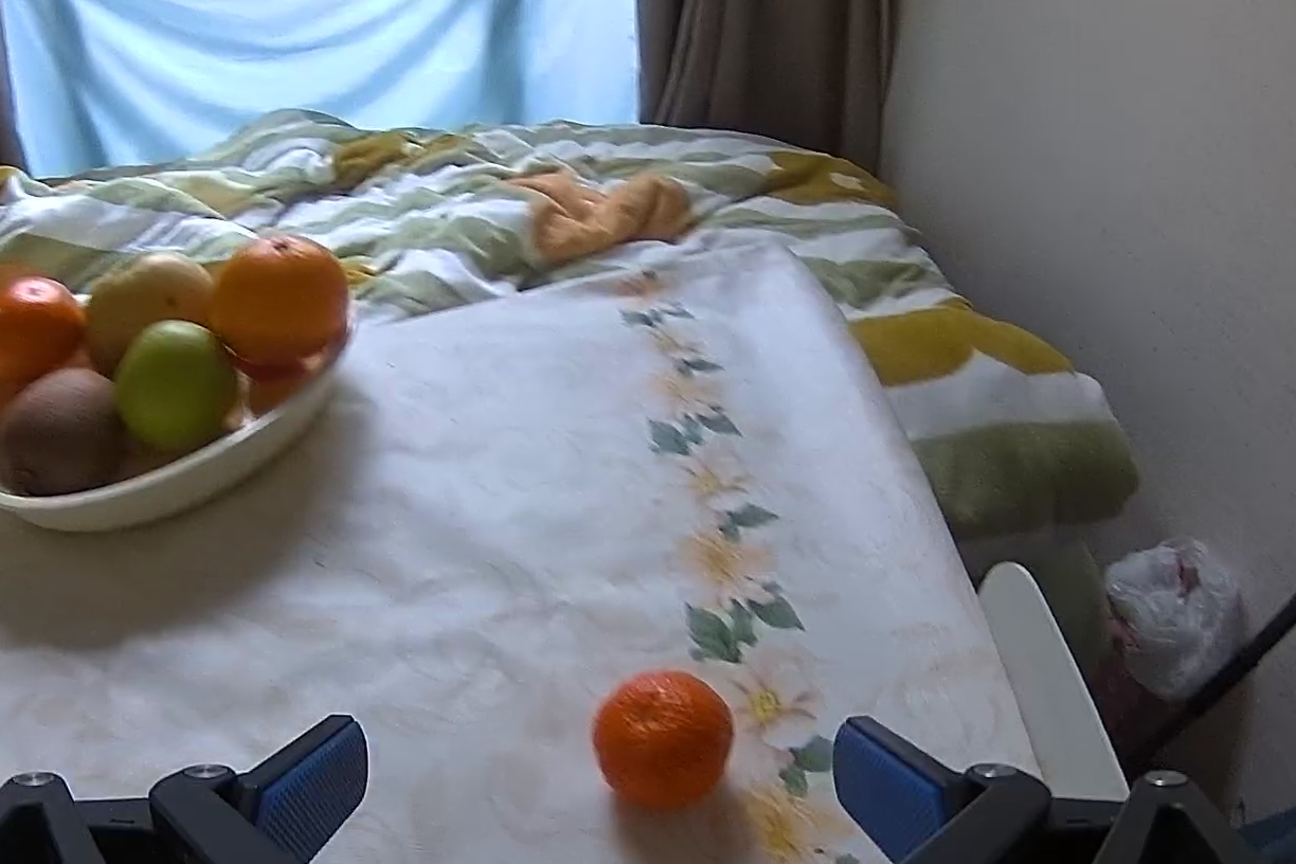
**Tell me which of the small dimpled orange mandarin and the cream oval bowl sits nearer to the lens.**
The small dimpled orange mandarin.

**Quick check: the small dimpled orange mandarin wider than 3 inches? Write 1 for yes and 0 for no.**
0

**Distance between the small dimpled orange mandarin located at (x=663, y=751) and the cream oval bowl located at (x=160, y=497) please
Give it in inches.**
7.6 inches.

